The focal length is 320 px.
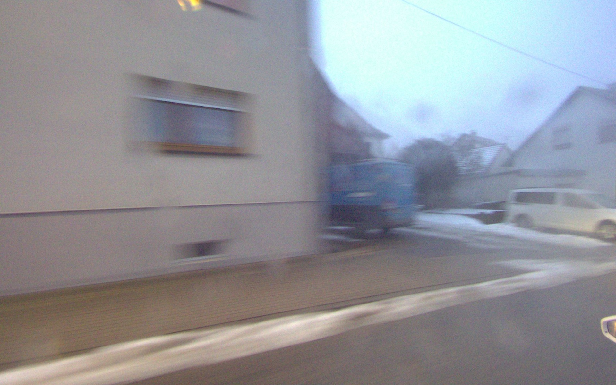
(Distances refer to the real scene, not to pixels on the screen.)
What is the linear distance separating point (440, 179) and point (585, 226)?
7348 millimetres

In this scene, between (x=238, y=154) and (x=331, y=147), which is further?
(x=331, y=147)

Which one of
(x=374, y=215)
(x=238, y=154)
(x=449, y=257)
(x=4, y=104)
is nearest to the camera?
(x=4, y=104)

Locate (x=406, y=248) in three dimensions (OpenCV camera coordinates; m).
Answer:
(2.54, 1.37, 8.40)

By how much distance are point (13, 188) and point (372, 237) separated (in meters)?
8.62

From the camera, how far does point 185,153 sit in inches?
226

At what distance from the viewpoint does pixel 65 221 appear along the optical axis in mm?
4589

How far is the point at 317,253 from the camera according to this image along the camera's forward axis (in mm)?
7188

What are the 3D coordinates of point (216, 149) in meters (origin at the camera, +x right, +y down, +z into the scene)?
(-1.82, -0.84, 6.13)

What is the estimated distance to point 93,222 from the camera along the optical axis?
478 cm

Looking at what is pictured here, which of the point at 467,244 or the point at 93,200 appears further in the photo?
the point at 467,244

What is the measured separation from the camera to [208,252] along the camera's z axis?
24.8 ft

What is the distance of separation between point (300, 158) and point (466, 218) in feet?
36.5

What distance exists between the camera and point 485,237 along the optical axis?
10.3m

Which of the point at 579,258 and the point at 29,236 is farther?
the point at 579,258

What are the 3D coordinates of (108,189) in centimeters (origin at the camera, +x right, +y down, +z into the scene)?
(-311, -8, 488)

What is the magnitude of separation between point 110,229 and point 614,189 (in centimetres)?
2684

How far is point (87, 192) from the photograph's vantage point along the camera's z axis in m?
4.73

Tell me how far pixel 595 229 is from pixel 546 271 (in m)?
7.45

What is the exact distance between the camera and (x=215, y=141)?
6.42 metres

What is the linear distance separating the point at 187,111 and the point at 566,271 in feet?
26.2

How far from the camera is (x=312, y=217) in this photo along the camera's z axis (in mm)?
7052

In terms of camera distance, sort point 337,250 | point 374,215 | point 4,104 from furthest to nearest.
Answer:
point 374,215 > point 337,250 > point 4,104
